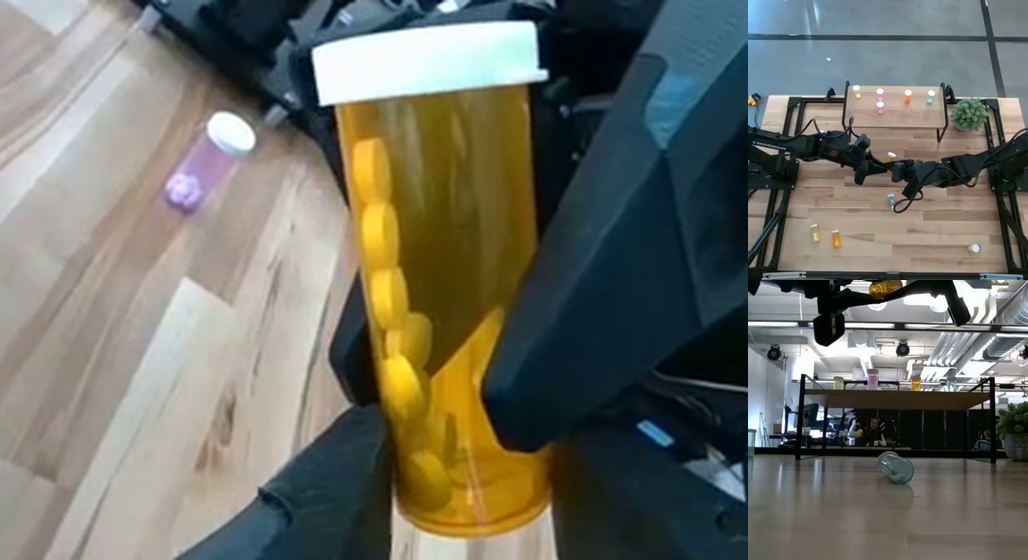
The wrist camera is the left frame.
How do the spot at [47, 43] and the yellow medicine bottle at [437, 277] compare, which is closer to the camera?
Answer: yellow medicine bottle at [437, 277]
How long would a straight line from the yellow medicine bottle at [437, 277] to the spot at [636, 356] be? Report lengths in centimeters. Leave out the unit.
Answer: 2.9
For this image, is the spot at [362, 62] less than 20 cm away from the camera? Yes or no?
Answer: yes
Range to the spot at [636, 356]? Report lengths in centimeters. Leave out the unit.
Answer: 9.8
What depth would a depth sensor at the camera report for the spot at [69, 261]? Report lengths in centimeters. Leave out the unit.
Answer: 38.2
